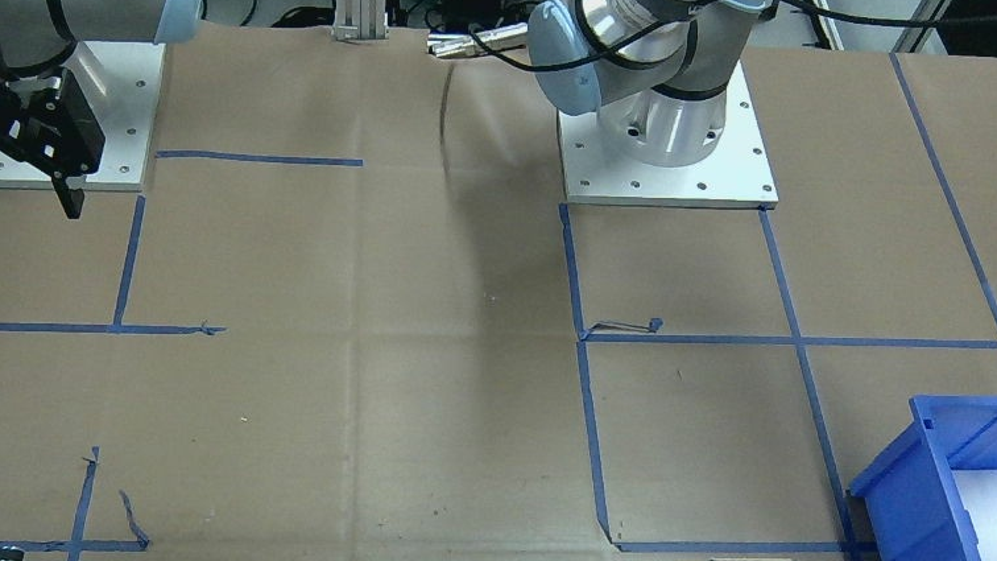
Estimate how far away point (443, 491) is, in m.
0.887
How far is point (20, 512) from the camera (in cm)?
85.8
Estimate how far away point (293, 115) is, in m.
1.130
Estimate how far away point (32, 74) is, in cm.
99.0
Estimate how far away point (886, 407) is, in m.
0.956
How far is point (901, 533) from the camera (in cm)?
83.7
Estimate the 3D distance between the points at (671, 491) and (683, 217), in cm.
36.4
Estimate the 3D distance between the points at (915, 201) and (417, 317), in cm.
62.9
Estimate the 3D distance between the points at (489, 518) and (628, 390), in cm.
21.0
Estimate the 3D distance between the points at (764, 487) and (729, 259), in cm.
28.6
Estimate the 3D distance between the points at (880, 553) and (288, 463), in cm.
56.9
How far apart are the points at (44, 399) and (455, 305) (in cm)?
43.2
